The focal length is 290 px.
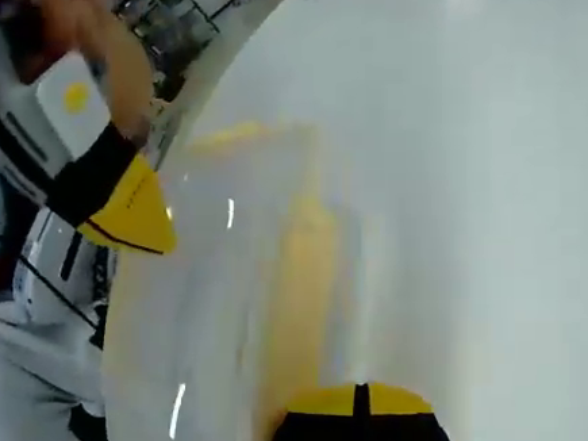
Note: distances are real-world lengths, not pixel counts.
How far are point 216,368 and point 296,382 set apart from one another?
6.9cm

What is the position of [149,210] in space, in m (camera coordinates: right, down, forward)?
(-0.059, -0.006, 0.104)

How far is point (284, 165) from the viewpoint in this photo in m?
0.230

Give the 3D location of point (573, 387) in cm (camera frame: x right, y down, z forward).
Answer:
(12.9, 7.7, 6.7)

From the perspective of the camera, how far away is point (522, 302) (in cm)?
10.2

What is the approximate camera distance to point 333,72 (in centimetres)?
26.2

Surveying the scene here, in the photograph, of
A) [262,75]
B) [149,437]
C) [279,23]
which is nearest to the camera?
[149,437]

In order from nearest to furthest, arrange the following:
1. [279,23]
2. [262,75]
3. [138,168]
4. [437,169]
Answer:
1. [138,168]
2. [437,169]
3. [262,75]
4. [279,23]

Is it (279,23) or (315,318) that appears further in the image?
(279,23)

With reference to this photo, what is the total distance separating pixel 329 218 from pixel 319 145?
0.068m

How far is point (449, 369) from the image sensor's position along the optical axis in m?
0.109

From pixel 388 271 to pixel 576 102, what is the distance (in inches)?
7.85

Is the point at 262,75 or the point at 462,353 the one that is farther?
the point at 262,75

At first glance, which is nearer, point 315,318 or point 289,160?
point 315,318

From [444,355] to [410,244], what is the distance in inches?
2.50

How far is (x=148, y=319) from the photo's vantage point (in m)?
0.255

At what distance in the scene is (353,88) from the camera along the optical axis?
234 millimetres

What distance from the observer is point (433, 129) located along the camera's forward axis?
17.3cm

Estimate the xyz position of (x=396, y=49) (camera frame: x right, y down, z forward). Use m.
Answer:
(0.090, -0.175, 0.235)

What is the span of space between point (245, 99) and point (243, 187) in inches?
5.75

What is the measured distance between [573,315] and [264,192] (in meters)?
0.225

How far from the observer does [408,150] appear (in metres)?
0.175

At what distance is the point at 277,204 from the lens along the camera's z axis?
0.702 feet
